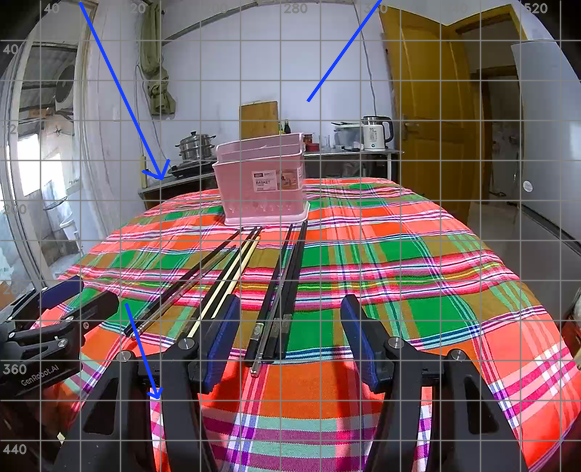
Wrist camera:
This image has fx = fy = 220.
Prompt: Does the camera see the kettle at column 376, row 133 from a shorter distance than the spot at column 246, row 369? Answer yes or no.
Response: No

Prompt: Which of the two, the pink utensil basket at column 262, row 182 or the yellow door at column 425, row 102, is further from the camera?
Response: The yellow door

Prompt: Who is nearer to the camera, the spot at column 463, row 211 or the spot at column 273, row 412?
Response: The spot at column 273, row 412

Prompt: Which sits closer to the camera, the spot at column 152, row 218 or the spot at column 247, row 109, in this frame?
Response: The spot at column 152, row 218

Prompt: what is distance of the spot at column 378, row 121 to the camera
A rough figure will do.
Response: 119 cm

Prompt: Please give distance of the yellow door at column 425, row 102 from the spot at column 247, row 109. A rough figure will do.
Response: 138 cm

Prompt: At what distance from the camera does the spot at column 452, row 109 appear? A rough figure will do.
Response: 116 cm

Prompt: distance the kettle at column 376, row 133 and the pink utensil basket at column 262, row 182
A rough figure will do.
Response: 122 cm

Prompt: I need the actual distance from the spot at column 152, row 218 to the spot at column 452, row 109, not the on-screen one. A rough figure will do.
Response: 202 cm

